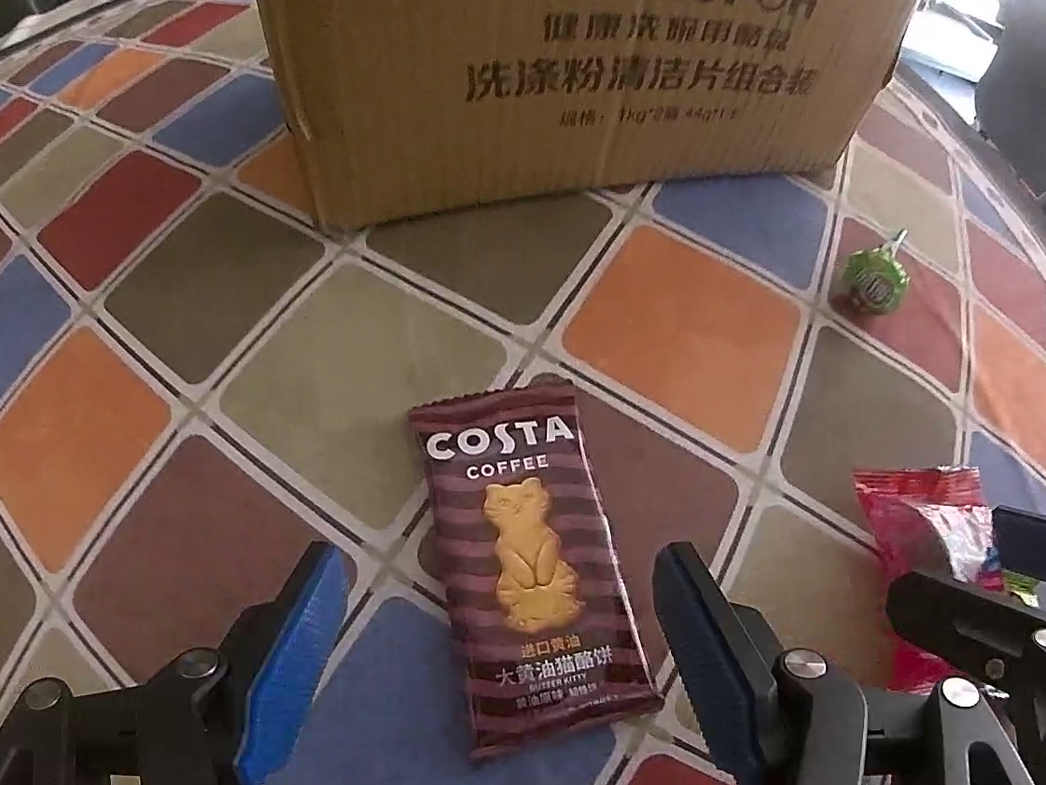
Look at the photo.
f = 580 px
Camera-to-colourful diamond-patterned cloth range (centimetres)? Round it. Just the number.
16
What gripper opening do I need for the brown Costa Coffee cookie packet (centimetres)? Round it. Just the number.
4
